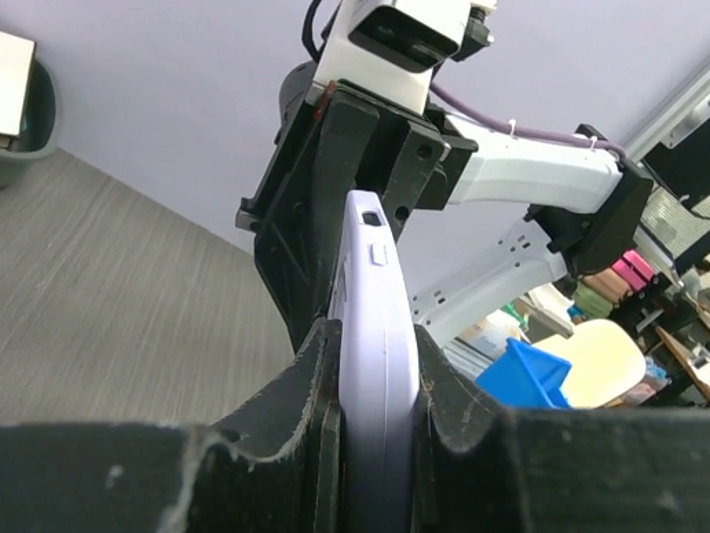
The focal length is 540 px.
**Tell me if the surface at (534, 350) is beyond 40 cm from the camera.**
yes

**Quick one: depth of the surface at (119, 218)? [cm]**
68.6 cm

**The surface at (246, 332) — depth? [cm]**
68.1 cm

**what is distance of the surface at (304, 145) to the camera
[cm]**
26.1 cm

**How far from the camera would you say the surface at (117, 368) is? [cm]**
52.3 cm

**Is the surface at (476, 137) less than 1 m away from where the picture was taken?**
yes

